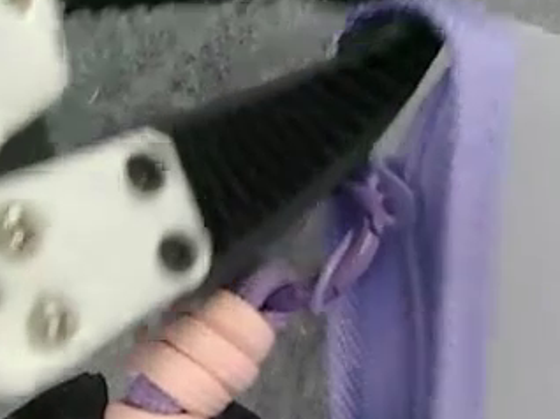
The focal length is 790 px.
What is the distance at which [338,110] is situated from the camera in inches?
5.00

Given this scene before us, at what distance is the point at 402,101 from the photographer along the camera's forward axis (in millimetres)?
134

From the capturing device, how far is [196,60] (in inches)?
9.20

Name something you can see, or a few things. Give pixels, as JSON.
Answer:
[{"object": "pink coiled pull cord", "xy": [180, 368]}]

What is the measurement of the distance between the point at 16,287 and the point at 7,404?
0.555ft

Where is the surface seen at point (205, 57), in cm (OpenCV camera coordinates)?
(-2.2, -4.4, 23.4)

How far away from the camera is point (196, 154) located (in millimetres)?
107

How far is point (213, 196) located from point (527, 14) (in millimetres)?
178

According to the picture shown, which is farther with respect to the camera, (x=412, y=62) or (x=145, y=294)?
(x=412, y=62)

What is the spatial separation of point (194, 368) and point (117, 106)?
13.6cm

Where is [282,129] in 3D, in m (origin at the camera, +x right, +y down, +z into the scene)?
(0.000, -0.012, 0.119)

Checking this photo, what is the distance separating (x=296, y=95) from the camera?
12.3 centimetres

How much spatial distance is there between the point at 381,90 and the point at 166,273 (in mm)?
53

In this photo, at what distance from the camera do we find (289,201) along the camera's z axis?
0.376 ft

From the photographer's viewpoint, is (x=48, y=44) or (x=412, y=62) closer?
(x=48, y=44)

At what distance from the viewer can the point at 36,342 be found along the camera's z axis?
0.085 meters

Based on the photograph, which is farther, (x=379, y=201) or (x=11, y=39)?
(x=379, y=201)

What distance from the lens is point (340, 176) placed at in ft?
0.411
